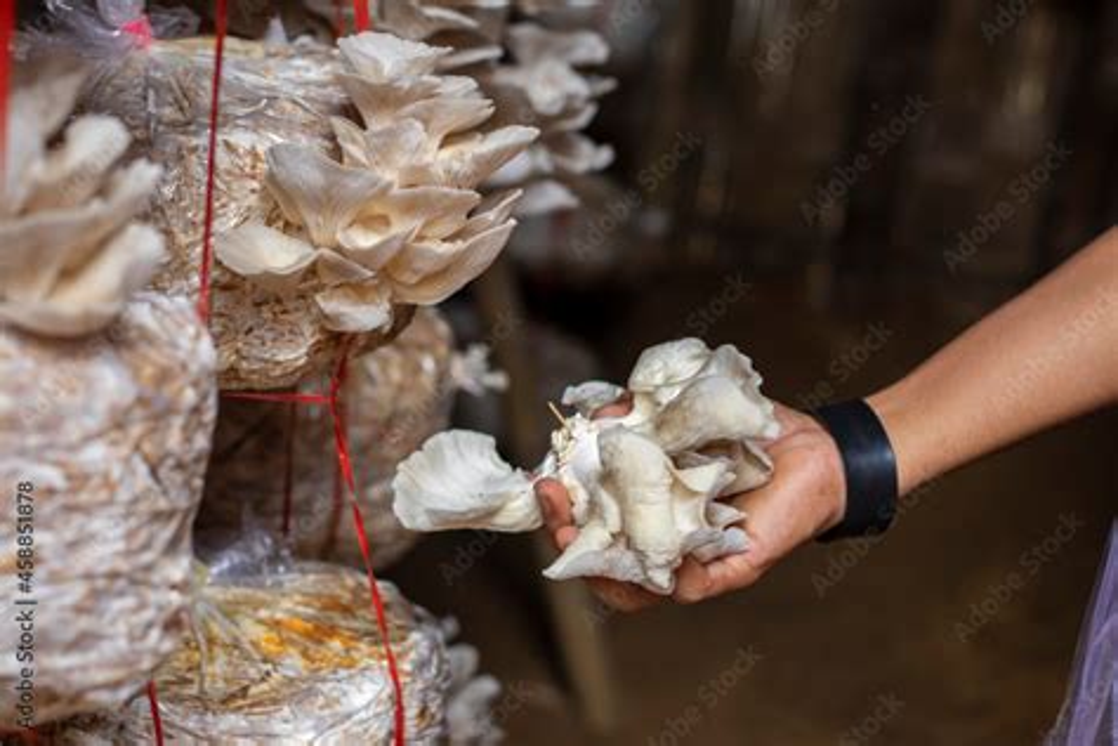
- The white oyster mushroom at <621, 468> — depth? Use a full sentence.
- In camera coordinates, the white oyster mushroom at <621, 468> has a depth of 97.8 centimetres.
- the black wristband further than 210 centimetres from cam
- no
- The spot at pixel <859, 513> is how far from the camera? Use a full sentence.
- The depth of the spot at pixel <859, 513> is 108.2 centimetres.
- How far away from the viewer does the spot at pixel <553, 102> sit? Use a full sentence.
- From the viewpoint of this photo, the spot at pixel <553, 102> is 126.0 centimetres away.
